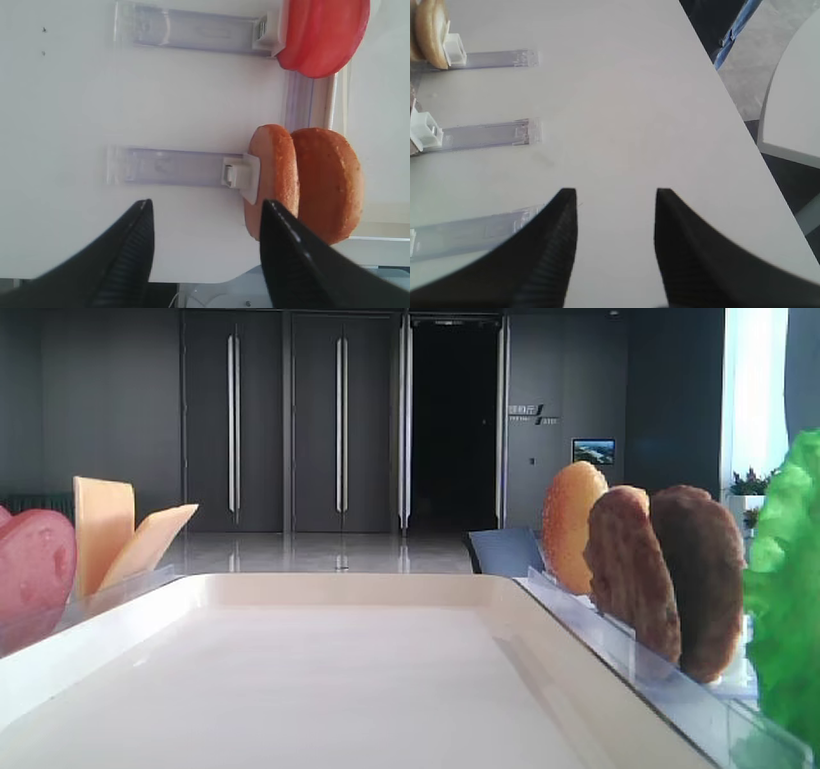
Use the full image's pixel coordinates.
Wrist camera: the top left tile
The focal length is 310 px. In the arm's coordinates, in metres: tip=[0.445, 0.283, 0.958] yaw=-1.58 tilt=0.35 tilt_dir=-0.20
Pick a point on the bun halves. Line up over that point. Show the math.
Bun halves: at (314, 187)
Spot straight below the gripper: (192, 163)
Error right in the image ≈ 0.091 m
Error up in the image ≈ -0.012 m
Image right, in the arm's axes = (cos(yaw), sin(yaw)) = (cos(-1.58), sin(-1.58)) = (-0.009, -1.000)
Image up, in the arm's axes = (-sin(yaw), cos(yaw)) = (1.000, -0.009)
Move = error right · image right + error up · image up = 0.091 · (-0.009, -1.000) + (-0.012) · (1.000, -0.009) = (-0.013, -0.091) m
Goal = tip + move = (0.445, 0.283) + (-0.013, -0.091) = (0.432, 0.192) m
Length of the move = √((-0.013)² + (-0.091)²) = 0.092 m
Already lined up (within 0.02 m)? 0.092 ≥ 0.02, so no
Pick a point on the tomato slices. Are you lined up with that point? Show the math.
Tomato slices: at (323, 32)
Spot straight below the gripper: (192, 163)
Error right in the image ≈ 0.096 m
Error up in the image ≈ 0.104 m
Image right, in the arm's axes = (cos(yaw), sin(yaw)) = (cos(-1.58), sin(-1.58)) = (-0.009, -1.000)
Image up, in the arm's axes = (-sin(yaw), cos(yaw)) = (1.000, -0.009)
Move = error right · image right + error up · image up = 0.096 · (-0.009, -1.000) + 0.104 · (1.000, -0.009) = (0.103, -0.097) m
Goal = tip + move = (0.445, 0.283) + (0.103, -0.097) = (0.548, 0.186) m
Length of the move = √(0.103² + (-0.097)²) = 0.141 m
Lined up (within 0.02 m)? 0.141 ≥ 0.02, so no
